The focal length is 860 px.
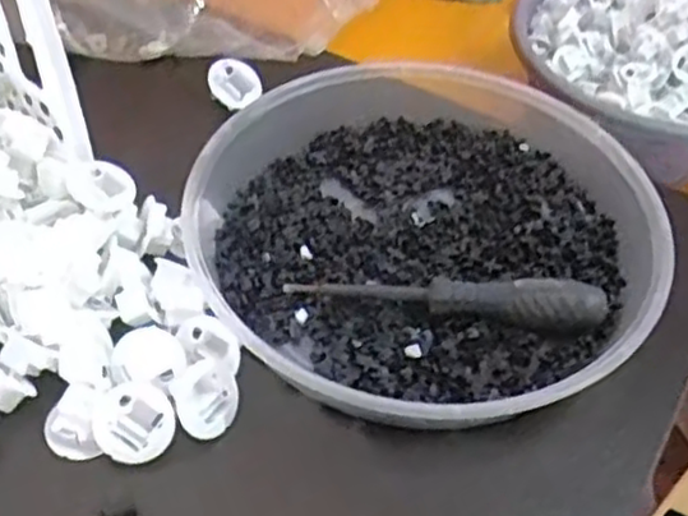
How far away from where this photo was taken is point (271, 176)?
47.6cm

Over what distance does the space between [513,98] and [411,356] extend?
0.176m

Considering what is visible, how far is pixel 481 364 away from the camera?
39.3 centimetres

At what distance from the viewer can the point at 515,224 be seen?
454 millimetres

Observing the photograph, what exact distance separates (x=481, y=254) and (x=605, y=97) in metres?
0.434

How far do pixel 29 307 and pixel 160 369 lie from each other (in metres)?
0.065

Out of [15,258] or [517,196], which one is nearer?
[15,258]

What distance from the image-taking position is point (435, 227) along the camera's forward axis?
0.456 metres

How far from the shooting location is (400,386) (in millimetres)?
383

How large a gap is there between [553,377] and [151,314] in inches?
7.25

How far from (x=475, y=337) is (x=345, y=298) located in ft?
0.214

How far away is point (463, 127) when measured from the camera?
0.503 metres

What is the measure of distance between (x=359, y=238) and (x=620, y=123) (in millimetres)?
443

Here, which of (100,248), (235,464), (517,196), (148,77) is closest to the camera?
(235,464)

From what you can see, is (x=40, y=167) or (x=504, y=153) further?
(x=504, y=153)

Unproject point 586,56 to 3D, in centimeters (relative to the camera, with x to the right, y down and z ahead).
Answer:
(23.9, -19.8, 86.0)

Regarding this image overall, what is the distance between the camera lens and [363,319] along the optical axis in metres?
0.412

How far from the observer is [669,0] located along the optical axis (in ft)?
2.949

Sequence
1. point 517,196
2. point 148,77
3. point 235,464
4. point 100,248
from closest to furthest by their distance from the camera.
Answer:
point 235,464 < point 100,248 < point 517,196 < point 148,77

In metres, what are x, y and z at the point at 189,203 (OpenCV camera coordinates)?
(-0.074, -0.026, 0.411)

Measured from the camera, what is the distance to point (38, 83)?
42.0 cm

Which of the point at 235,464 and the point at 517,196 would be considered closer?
the point at 235,464

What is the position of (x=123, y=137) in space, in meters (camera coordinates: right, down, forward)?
(-0.150, -0.082, 0.584)
